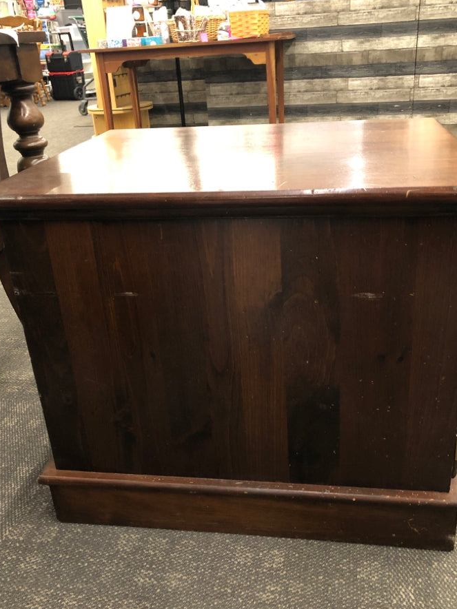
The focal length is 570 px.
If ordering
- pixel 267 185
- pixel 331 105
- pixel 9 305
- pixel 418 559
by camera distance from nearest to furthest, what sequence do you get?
pixel 267 185 → pixel 418 559 → pixel 9 305 → pixel 331 105

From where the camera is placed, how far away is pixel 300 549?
994 millimetres

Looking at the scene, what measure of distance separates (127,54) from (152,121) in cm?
107

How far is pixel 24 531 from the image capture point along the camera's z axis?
1066 millimetres

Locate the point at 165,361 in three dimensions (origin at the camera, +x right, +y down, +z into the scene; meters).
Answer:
(-0.10, 0.09, 0.94)

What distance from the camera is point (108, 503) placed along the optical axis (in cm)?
106

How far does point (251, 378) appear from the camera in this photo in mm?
925

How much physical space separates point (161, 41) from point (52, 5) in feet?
25.3

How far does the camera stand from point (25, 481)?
1204 mm

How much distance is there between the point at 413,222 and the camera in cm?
77

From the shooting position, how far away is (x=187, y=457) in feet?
3.29

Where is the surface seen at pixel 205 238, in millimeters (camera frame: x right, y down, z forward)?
(-33, -98, 842)

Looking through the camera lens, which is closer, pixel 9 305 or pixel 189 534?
pixel 189 534

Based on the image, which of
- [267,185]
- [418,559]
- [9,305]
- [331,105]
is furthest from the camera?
[331,105]

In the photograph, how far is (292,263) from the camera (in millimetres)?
834

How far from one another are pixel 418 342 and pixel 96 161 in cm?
65

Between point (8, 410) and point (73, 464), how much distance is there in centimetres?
48

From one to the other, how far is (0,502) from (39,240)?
0.58 m

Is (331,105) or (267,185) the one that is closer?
(267,185)

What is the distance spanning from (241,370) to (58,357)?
1.02ft

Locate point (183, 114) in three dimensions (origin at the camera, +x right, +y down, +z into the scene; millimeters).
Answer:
(-333, -1399, 4200)

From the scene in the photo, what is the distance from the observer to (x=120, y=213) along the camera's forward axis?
0.83m

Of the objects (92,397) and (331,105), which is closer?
(92,397)
